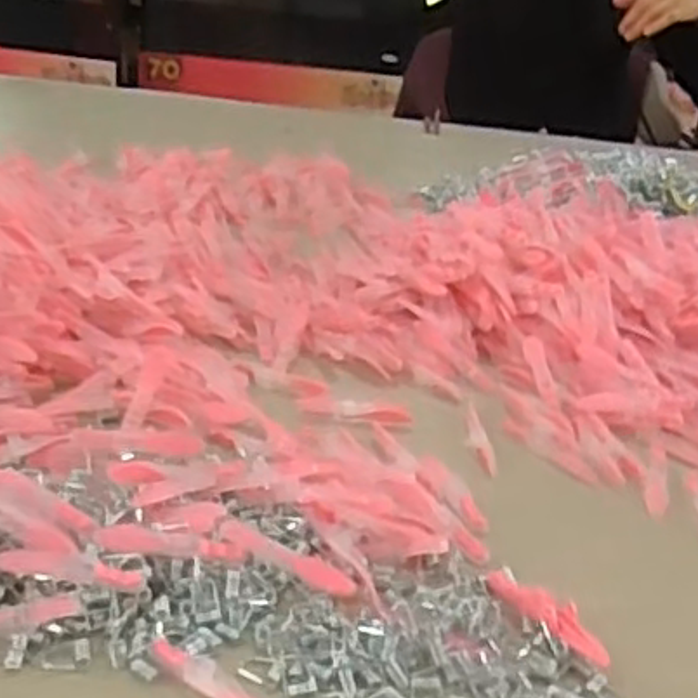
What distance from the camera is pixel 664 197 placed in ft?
3.234

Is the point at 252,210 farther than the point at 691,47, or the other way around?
the point at 691,47

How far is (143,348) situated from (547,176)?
0.499 m

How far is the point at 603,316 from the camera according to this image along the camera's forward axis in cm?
74.8

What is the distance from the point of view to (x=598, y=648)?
49.5 cm

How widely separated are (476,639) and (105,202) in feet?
1.833

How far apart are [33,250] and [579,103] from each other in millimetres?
1069

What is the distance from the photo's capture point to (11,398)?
66.1 centimetres

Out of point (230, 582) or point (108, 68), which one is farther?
point (108, 68)

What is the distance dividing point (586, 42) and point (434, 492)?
3.586 ft

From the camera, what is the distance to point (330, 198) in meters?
1.013

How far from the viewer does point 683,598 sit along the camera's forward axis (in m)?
0.546

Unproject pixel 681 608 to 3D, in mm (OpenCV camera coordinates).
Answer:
(182, 142, 538)

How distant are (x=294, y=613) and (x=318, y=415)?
193 mm

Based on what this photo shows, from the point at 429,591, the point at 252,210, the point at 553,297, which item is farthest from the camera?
the point at 252,210

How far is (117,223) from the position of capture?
2.747 ft

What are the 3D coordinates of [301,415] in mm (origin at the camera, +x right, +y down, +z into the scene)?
(-32, 45, 675)

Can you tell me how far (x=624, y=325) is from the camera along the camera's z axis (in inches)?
30.09

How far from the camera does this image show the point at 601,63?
1.549 metres

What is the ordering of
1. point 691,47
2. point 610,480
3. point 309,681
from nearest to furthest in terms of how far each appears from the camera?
point 309,681 → point 610,480 → point 691,47

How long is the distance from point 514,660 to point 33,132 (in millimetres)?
1019

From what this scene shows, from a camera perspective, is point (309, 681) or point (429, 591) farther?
point (429, 591)

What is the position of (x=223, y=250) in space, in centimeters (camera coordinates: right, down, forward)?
(-10.8, -8.4, 86.7)
